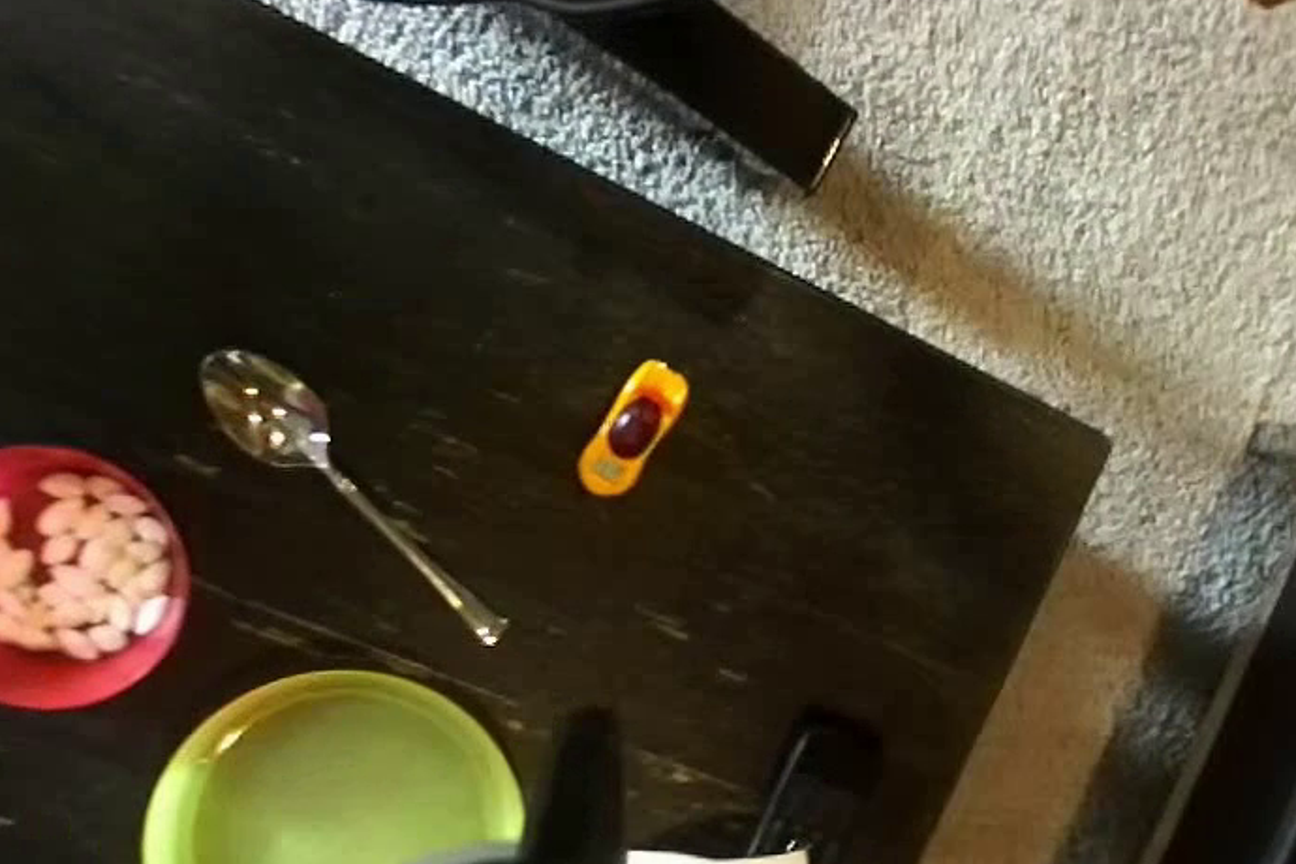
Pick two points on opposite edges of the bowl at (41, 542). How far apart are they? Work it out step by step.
Physical size ≈ 12.9 cm
Edges: (41, 446), (41, 710)
Size in the image = 710 - 446 = 264 px
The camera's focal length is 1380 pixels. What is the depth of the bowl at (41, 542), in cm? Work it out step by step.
Depth = focal length × physical size / size in the image = 1380 × 12.9 / 264 = 67.4 cm
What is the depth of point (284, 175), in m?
0.664
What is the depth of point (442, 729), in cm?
73.1
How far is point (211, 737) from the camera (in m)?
0.704
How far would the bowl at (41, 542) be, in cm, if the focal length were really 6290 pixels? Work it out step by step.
Depth = focal length × physical size / size in the image = 6290 × 12.9 / 264 = 307.4 cm
